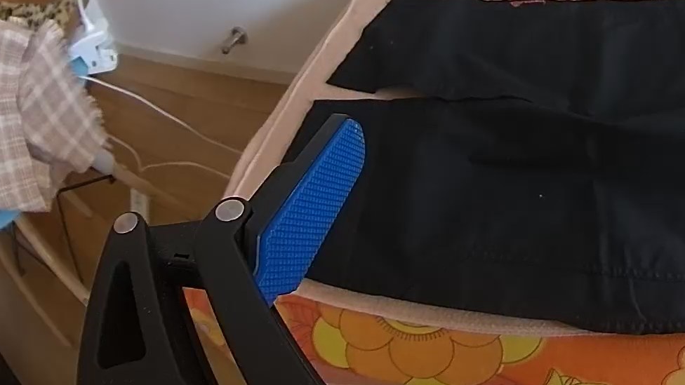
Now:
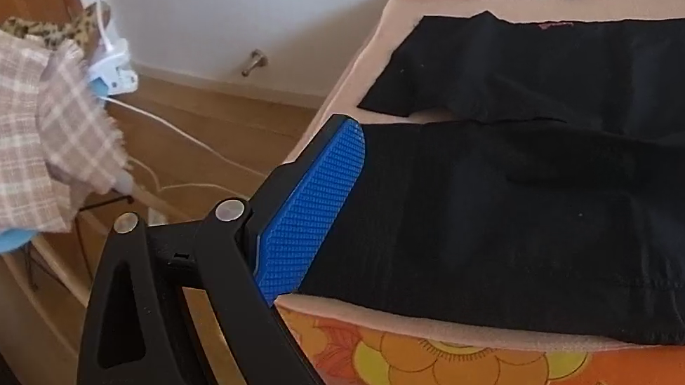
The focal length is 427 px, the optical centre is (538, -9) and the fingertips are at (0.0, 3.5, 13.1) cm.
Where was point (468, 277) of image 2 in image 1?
[427, 258]
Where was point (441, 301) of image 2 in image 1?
[400, 280]
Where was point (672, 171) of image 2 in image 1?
[637, 156]
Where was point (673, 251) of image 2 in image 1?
[634, 238]
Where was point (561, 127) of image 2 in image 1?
[527, 107]
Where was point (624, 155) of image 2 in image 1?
[589, 137]
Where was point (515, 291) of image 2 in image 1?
[472, 272]
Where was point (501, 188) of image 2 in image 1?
[463, 168]
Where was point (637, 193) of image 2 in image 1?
[601, 177]
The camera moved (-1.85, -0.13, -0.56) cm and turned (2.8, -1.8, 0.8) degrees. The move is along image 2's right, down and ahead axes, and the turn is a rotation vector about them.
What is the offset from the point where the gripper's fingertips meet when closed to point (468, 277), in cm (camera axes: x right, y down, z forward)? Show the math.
In image 1: (427, 258)
Lens distortion: too large to triangulate
Estimated depth ≈ 24.4 cm
Right of the camera ≈ -4.8 cm
Down from the camera ≈ 19.9 cm
Offset = (right, down, depth) - fingertips = (-4.8, 19.9, 24.4) - (0.0, 3.5, 13.1) = (-4.8, 16.4, 11.3) cm
Between the fingers? no
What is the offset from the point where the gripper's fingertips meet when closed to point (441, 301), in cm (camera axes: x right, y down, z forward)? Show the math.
In image 1: (400, 280)
Lens distortion: too large to triangulate
Estimated depth ≈ 22.7 cm
Right of the camera ≈ -6.6 cm
Down from the camera ≈ 21.0 cm
Offset = (right, down, depth) - fingertips = (-6.6, 21.0, 22.7) - (0.0, 3.5, 13.1) = (-6.6, 17.5, 9.6) cm
Between the fingers? no
